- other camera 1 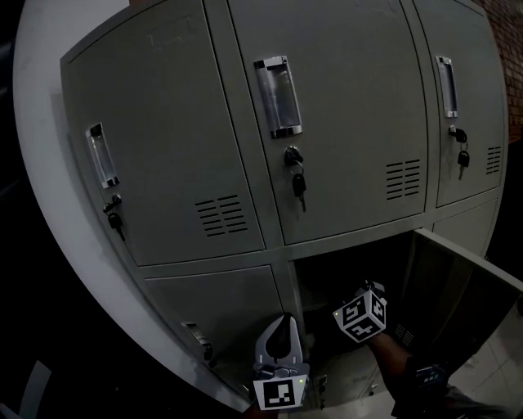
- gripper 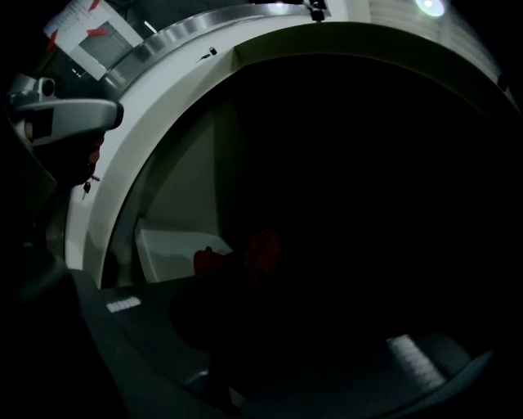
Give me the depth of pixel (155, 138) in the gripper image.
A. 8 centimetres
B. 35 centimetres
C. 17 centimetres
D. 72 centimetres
A
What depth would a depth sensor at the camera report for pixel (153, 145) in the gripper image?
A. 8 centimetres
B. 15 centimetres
A
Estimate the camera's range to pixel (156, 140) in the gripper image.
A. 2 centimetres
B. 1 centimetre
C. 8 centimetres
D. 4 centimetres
C
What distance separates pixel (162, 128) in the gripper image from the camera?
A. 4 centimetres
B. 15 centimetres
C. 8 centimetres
C
